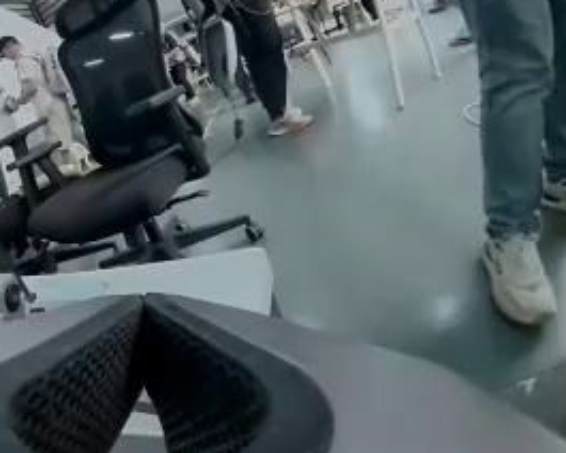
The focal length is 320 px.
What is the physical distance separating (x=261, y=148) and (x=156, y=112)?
44.79 inches

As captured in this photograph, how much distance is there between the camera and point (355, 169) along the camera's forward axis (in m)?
1.50

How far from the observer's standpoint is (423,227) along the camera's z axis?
108.5 centimetres

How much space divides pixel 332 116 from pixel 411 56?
1150mm

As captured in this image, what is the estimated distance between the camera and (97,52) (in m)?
0.93

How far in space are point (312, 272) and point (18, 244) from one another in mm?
1213

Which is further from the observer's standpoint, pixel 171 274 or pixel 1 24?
pixel 1 24

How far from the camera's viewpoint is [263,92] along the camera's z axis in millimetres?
2025

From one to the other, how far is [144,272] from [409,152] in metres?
1.35

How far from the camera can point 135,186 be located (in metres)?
0.71

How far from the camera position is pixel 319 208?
134.8 centimetres

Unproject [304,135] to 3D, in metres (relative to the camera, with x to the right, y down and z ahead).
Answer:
(0.150, -0.550, 2.038)

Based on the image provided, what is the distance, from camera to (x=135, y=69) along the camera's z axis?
93.3 cm

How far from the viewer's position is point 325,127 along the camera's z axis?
6.700 ft

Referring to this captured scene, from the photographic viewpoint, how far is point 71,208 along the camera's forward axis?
29.92 inches

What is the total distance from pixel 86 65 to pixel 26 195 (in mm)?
569

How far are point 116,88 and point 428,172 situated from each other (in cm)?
123.1

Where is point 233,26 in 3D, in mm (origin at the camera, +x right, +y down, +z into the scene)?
(-222, -1193, 1725)

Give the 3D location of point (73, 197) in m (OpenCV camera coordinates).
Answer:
(-0.618, -0.062, 0.838)

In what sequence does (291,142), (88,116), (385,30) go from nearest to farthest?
1. (88,116)
2. (385,30)
3. (291,142)

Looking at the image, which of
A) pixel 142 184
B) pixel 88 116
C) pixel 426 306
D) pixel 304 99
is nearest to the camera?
pixel 142 184

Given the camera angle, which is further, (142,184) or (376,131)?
(376,131)

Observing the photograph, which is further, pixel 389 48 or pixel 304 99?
pixel 304 99
